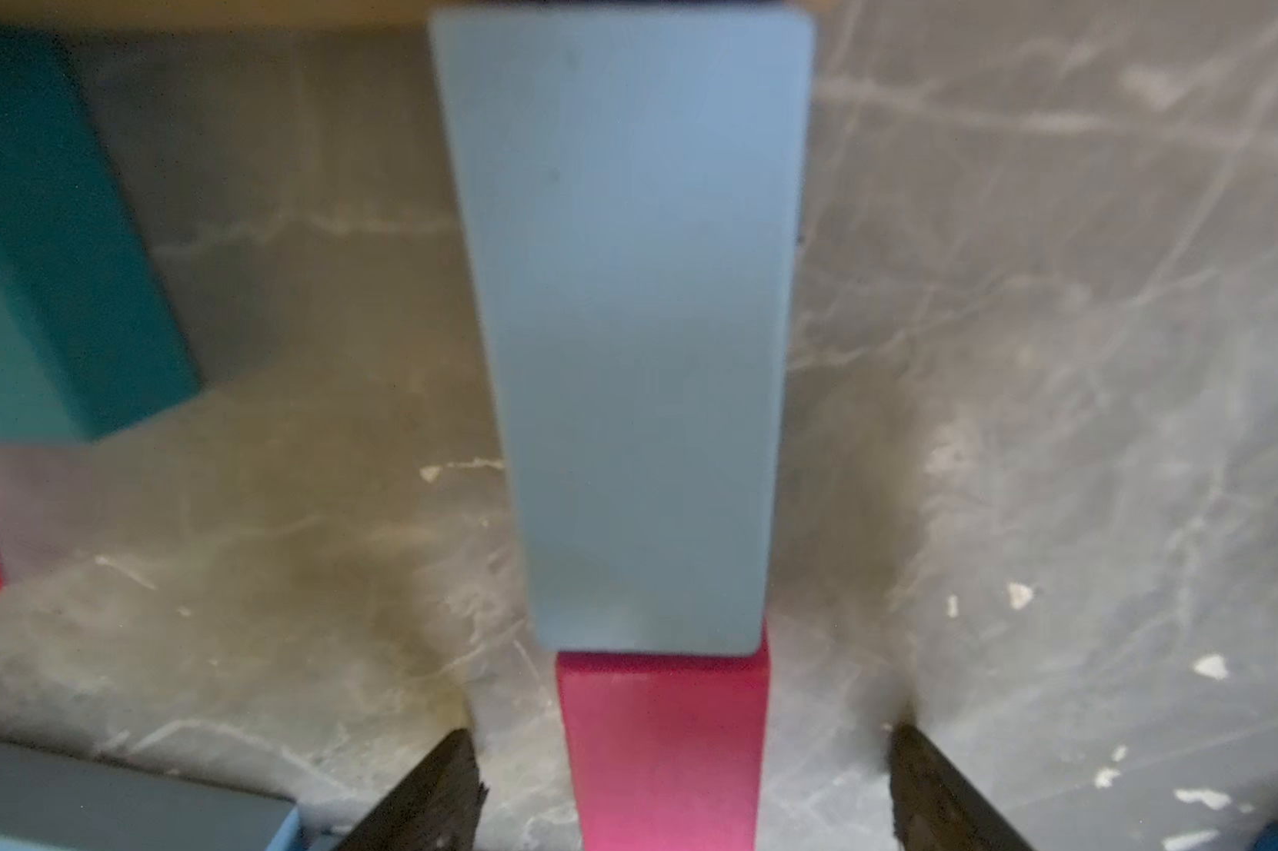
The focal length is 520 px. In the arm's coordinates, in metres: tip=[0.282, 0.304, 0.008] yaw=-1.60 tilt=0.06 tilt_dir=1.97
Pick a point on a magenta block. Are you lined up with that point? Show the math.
Magenta block: pixel (666, 719)
Going straight down, the gripper lands at: (665, 756)
Error right in the picture: about 0.001 m
Error up in the picture: about 0.028 m
Picture right, in the arm's axes = (cos(yaw), sin(yaw)) = (cos(-1.60), sin(-1.60)) = (-0.029, -1.000)
Picture up, in the arm's axes = (-sin(yaw), cos(yaw)) = (1.000, -0.029)
Move = error right * picture right + error up * picture up = 0.001 * (-0.029, -1.000) + 0.028 * (1.000, -0.029) = (0.028, -0.002) m
Goal = tip + move = (0.282, 0.304) + (0.028, -0.002) = (0.310, 0.302) m
Length of the move = sqrt(0.028^2 + (-0.002)^2) = 0.028 m
Lined up (within 0.02 m)? 0.028 >= 0.02, so no
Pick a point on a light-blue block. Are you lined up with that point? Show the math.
Light-blue block: pixel (51, 837)
Going straight down, the gripper lands at: (665, 756)
Error right in the picture: about -0.112 m
Error up in the picture: about -0.012 m
Picture right, in the arm's axes = (cos(yaw), sin(yaw)) = (cos(-1.60), sin(-1.60)) = (-0.029, -1.000)
Picture up, in the arm's axes = (-sin(yaw), cos(yaw)) = (1.000, -0.029)
Move = error right * picture right + error up * picture up = -0.112 * (-0.029, -1.000) + (-0.012) * (1.000, -0.029) = (-0.009, 0.112) m
Goal = tip + move = (0.282, 0.304) + (-0.009, 0.112) = (0.273, 0.416) m
Length of the move = sqrt((-0.009)^2 + 0.112^2) = 0.112 m
Lined up (within 0.02 m)? 0.112 >= 0.02, so no
